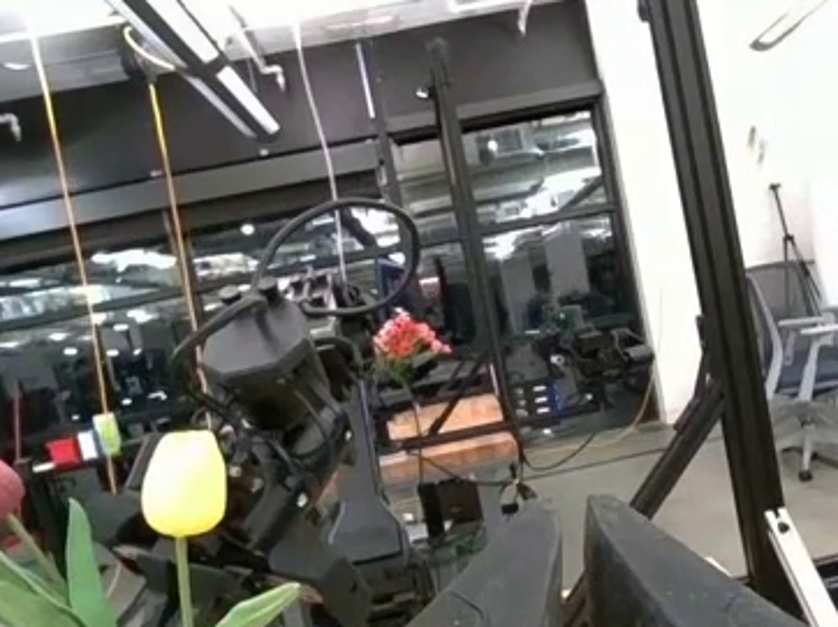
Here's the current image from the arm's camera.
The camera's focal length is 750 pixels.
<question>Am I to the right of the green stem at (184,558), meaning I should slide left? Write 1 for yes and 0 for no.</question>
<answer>1</answer>
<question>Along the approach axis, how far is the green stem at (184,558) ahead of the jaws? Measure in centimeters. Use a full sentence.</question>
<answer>Along where the gripper points, the separation between its tips and the green stem at (184,558) is 22.8 centimeters.</answer>
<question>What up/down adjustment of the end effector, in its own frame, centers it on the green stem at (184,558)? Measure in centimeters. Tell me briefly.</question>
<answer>Go 14.7 centimeters down.</answer>
